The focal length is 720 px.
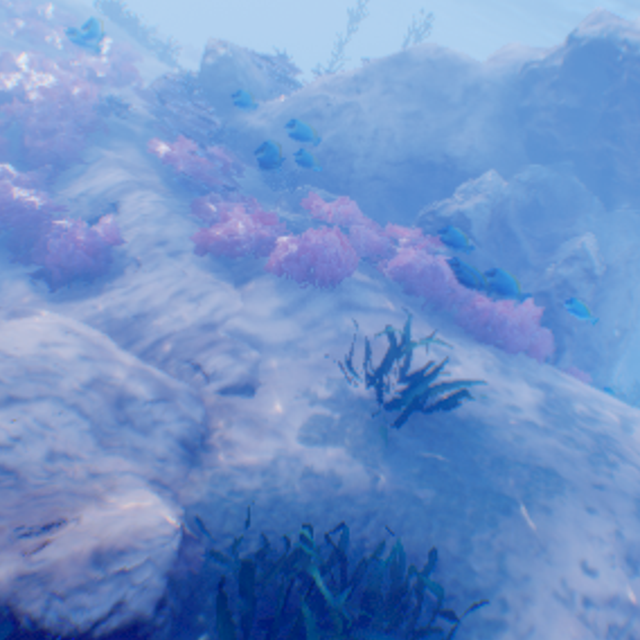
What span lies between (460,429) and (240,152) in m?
9.11

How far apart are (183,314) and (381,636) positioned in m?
5.31

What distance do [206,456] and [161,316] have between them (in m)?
2.92

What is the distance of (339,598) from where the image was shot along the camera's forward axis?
6.05 meters

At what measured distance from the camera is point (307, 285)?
1079cm

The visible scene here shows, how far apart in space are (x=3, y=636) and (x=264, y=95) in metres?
14.2

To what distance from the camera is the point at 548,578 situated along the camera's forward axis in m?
7.29

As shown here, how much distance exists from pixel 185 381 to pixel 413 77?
10.3 meters

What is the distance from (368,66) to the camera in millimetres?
15719

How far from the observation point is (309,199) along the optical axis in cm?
1333

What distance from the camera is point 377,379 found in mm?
8550

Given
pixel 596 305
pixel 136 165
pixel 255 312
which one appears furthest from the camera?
pixel 596 305

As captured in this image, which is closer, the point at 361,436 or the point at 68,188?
the point at 361,436

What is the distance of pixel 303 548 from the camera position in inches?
262

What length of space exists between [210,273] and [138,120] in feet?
20.6

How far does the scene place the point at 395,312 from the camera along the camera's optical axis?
10.9 m

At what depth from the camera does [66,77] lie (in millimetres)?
15610

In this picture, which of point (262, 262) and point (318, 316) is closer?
point (318, 316)

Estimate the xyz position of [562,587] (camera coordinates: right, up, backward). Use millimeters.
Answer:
(2307, -2455, -7248)

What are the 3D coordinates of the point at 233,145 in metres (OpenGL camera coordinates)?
(-1.92, 3.94, -15.62)

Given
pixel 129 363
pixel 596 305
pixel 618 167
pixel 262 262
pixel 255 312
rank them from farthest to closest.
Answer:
1. pixel 596 305
2. pixel 618 167
3. pixel 262 262
4. pixel 255 312
5. pixel 129 363

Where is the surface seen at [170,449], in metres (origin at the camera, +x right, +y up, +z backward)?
(-1.49, -1.22, -7.54)
